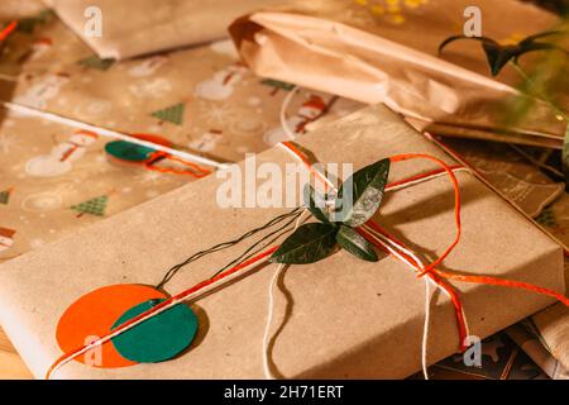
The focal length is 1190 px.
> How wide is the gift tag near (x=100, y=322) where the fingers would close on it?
Approx. 5.9cm
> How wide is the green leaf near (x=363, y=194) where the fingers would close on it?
Approx. 2.5cm
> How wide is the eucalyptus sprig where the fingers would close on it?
Approx. 6.1cm
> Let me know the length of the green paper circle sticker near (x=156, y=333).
Approx. 4.8cm
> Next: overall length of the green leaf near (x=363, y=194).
Approx. 4.4cm
